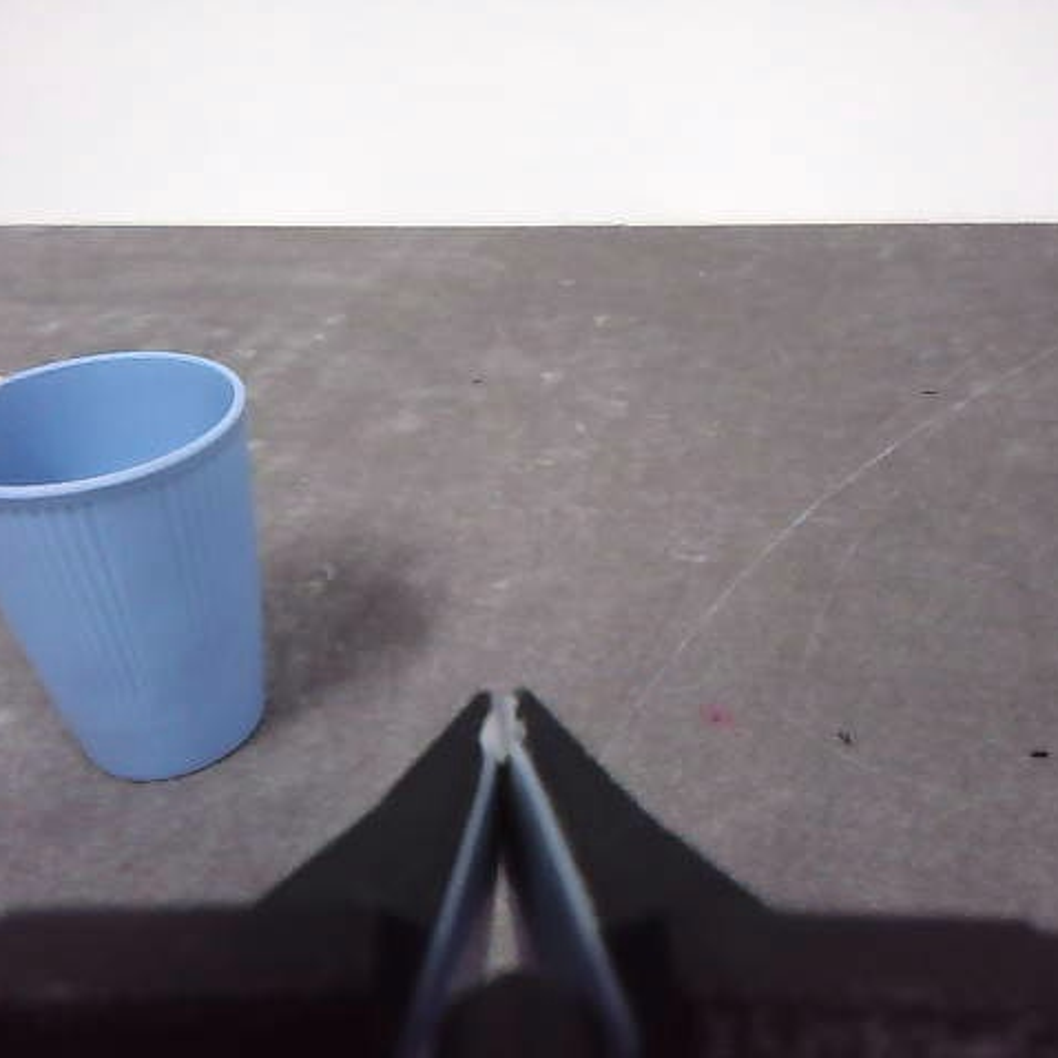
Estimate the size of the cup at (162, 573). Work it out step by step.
Real span ≈ 12.4 cm
Endpoints: (46, 365), (251, 732)
Apparent span = sqrt((251 - 46)^2 + (732 - 365)^2) = 420 px
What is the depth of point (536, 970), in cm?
10.5
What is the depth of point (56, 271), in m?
0.721
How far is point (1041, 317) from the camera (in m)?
0.537
